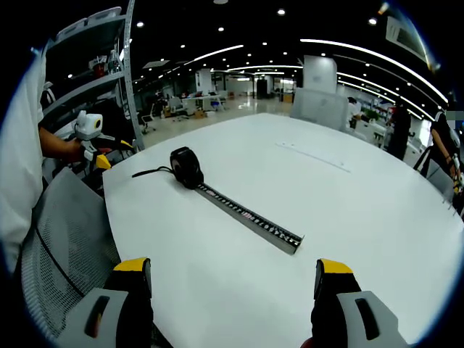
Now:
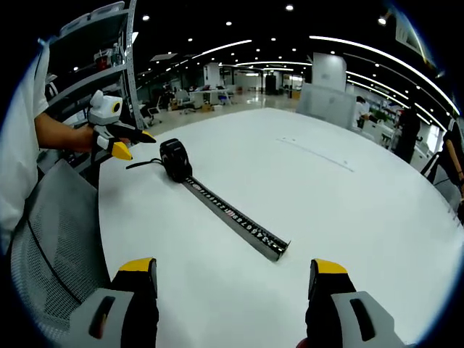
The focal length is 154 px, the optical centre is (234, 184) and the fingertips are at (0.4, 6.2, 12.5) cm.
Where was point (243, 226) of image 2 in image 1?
[261, 226]
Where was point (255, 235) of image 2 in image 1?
[273, 233]
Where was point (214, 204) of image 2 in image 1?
[231, 208]
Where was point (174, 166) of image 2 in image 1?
[186, 173]
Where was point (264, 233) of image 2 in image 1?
[280, 230]
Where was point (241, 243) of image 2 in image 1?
[259, 241]
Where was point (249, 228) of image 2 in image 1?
[267, 227]
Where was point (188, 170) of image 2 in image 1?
[199, 177]
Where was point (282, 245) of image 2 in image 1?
[298, 240]
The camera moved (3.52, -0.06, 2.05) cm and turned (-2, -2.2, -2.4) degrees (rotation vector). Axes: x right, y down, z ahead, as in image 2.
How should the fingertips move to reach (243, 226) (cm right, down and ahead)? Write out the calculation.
Match in image 1: (261, 226)
Lens distortion: small
Corrected for the turn = (261, 226) rotated by (2, 2.2, 2.4) degrees = (265, 222)
Shift in x = 265 - 243 = 22 px
Pixels from centre = 265 - 234 = 31 px
Depth = (focal length * move right - pixels from centre * move ahead) / shift = (154 * 3.52 - 31 * 2.05) / 22 = (542.08 - 63.55) / 22 = 478.53 / 22 = 21.8 cm
Right of the camera ~ 1.4 cm
Down from the camera ~ 6.2 cm
From the fingertips = (right, down, depth) - fingertips = (1.4, 6.2, 21.8) - (0.4, 6.2, 12.5) = (1.0, 0.0, 9.3) cm
Would the fingertips close on that exact spot? no
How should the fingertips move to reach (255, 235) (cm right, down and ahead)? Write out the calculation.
Match in image 1: (273, 233)
Lens distortion: small
Corrected for the turn = (273, 233) rotated by (2, 2.2, 2.4) degrees = (277, 229)
Shift in x = 277 - 255 = 22 px
Pixels from centre = 277 - 234 = 43 px
Depth = (focal length * move right - pixels from centre * move ahead) / shift = (154 * 3.52 - 43 * 2.05) / 22 = (542.08 - 88.15) / 22 = 453.93 / 22 = 20.6 cm
Right of the camera ~ 3.0 cm
Down from the camera ~ 7.3 cm
From the fingertips = (right, down, depth) - fingertips = (3.0, 7.3, 20.6) - (0.4, 6.2, 12.5) = (2.6, 1.1, 8.1) cm
Would the fingertips close on that exact spot? no
